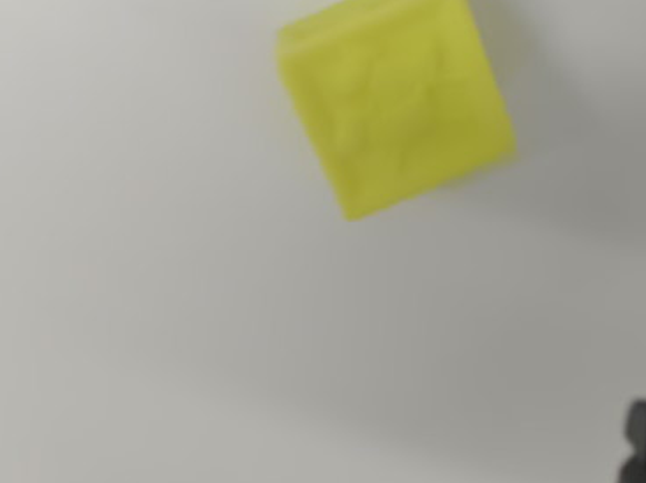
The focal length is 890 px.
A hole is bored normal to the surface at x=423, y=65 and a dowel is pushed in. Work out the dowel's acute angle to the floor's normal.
Roughly 3 deg.

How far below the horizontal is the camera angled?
Roughly 70 deg.

